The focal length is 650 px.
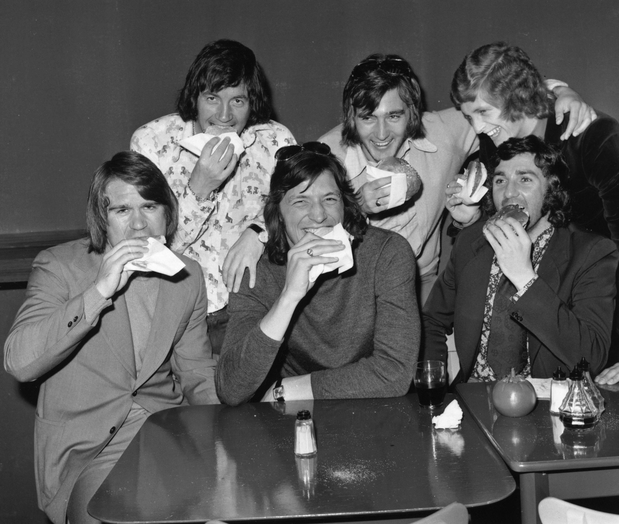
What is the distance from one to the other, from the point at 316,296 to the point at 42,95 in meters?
2.08

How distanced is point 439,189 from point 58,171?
208 centimetres

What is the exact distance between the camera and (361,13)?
365cm

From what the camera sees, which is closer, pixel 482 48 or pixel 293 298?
pixel 293 298

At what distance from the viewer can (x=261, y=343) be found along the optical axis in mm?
2262

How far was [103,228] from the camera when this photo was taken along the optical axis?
8.48ft

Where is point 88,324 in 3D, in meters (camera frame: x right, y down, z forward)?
(-0.79, 0.23, 2.33)

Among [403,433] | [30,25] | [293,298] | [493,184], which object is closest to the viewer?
[403,433]

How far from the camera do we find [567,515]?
56.6 inches

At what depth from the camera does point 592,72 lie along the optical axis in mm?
3727

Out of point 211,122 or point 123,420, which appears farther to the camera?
point 211,122

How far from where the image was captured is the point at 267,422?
2088 millimetres

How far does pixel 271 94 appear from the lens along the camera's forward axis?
373cm

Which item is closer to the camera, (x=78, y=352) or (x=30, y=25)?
(x=78, y=352)

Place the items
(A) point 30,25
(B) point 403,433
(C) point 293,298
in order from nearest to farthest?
(B) point 403,433, (C) point 293,298, (A) point 30,25

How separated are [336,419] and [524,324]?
858 millimetres

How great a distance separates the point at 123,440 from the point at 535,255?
5.97 feet

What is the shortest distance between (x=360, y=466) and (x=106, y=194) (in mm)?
1511

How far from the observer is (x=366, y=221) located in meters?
2.70

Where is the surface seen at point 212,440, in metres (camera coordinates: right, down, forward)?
(-0.29, 0.54, 1.97)

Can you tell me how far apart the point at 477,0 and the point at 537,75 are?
0.93m

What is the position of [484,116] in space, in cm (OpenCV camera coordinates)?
(79, -66, 296)

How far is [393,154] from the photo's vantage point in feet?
10.0
